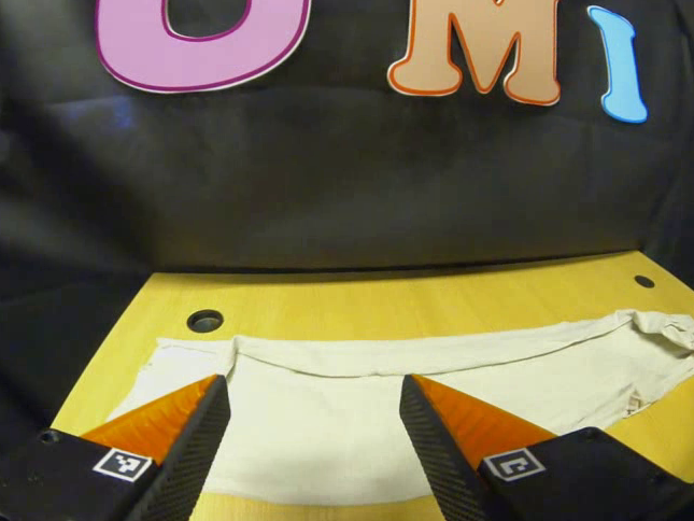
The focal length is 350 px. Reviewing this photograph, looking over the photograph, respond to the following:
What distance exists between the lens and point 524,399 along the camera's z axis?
275mm

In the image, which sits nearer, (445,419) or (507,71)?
(445,419)

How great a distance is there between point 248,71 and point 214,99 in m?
0.047

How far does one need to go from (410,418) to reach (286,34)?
1.091 ft

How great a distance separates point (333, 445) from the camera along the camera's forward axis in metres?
0.247

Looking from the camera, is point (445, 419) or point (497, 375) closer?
point (445, 419)

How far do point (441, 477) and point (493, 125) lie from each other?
364 mm

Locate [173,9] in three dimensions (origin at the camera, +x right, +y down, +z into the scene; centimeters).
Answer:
(-15.4, -25.9, 20.3)

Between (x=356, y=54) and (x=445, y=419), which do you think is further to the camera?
(x=356, y=54)

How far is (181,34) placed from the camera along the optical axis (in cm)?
22.4

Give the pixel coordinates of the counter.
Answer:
(385, 304)

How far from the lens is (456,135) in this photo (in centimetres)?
33.3

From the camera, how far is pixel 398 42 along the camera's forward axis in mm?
255

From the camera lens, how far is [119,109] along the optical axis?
269 millimetres

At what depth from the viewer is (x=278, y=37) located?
0.796 feet

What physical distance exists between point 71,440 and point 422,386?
0.132 m

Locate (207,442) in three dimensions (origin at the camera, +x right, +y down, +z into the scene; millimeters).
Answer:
(-49, 78, 103)

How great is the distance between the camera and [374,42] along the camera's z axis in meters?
0.253
